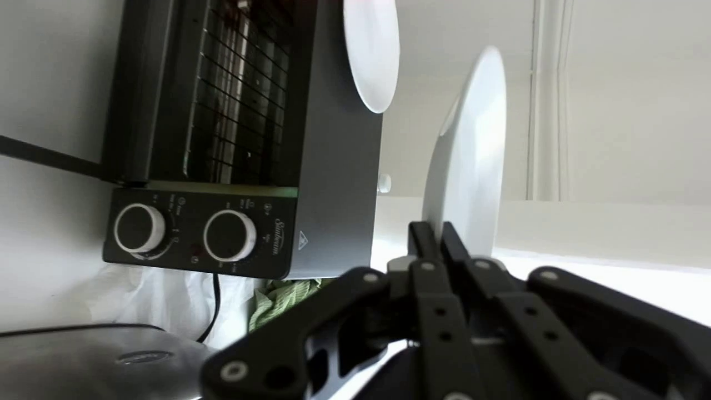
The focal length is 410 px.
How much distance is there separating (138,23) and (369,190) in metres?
0.29

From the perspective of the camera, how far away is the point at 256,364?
8.7 cm

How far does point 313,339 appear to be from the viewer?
9.6cm

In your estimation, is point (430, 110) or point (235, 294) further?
point (430, 110)

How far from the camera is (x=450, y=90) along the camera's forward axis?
119.9 cm

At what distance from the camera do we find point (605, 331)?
106 millimetres

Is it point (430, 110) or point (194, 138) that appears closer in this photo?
point (194, 138)

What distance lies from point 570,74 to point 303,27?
938 mm

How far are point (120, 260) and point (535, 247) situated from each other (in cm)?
74.5

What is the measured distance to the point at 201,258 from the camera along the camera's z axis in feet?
1.15

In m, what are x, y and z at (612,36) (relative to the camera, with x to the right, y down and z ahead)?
(0.624, -0.407, 0.998)

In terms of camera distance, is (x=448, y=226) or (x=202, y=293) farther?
(x=202, y=293)

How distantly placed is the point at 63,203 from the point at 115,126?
80 mm

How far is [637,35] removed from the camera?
98.0 cm

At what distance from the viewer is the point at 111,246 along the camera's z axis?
14.35 inches

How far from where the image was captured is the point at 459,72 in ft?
3.97

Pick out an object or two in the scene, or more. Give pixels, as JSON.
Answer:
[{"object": "plate", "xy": [472, 155]}]

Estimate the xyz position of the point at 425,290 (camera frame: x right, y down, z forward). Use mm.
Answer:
(19, 24, 113)
